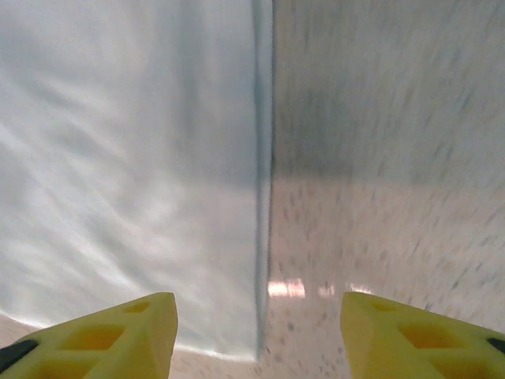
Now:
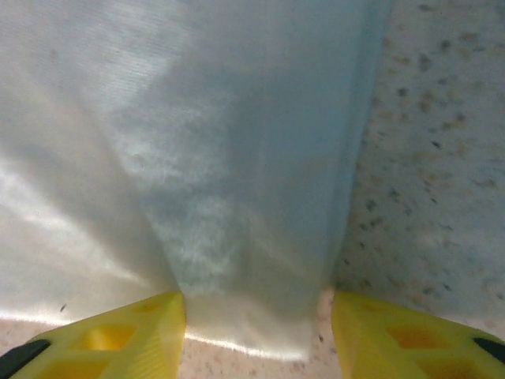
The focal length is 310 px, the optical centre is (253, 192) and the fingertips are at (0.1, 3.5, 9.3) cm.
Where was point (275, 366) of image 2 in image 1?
[241, 370]
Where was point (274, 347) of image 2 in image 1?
[239, 355]
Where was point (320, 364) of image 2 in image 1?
[271, 370]
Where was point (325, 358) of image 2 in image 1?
[273, 365]
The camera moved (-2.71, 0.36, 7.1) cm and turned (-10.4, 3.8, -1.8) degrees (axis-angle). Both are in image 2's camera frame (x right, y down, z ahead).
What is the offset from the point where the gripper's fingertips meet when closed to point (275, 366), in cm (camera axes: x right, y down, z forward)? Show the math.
Match in image 1: (241, 370)
Lens distortion: small
Corrected for the turn = (241, 370) rotated by (10.4, -3.8, 1.8) degrees = (218, 302)
Parallax in y = 302 - 366 = -64 px
Pixels from centre = 302 - 192 = 110 px
Depth = (focal length * move down - pixels from centre * move ahead) / parallax = (310 * 0.36 - 110 * 7.1) / (-64) = (111.6 - 781) / (-64) = -669.4 / (-64) = 10.5 cm
Right of the camera = (x - centre x) * depth / focal length = (275 - 253) * 10.5 / 310 = 0.7 cm
Down from the camera = (y - centre y) * depth / focal length = (366 - 192) * 10.5 / 310 = 5.9 cm
From the fingertips = (right, down, depth) - fingertips = (0.7, 5.9, 10.5) - (0.1, 3.5, 9.3) = (0.6, 2.4, 1.2) cm
Is that point where the fingertips would close? no
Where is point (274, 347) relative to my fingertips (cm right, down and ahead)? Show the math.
Match in image 1: (239, 355)
Lens distortion: small
Corrected for the turn = (239, 355) rotated by (10.4, -3.8, 1.8) degrees = (216, 289)
Parallax in x = 216 - 274 = -58 px
Pixels from centre = 216 - 253 = -37 px
Depth = (focal length * move right - pixels from centre * move ahead) / parallax = (310 * (-2.71) - (-37) * 7.1) / (-58) = (-840.1 - (-262.7)) / (-58) = -577.4 / (-58) = 10.0 cm
Right of the camera = (x - centre x) * depth / focal length = (274 - 253) * 10.0 / 310 = 0.7 cm
Down from the camera = (y - centre y) * depth / focal length = (347 - 192) * 10.0 / 310 = 5.0 cm
From the fingertips = (right, down, depth) - fingertips = (0.7, 5.0, 10.0) - (0.1, 3.5, 9.3) = (0.6, 1.5, 0.7) cm
Is that point where the fingertips would close? maybe
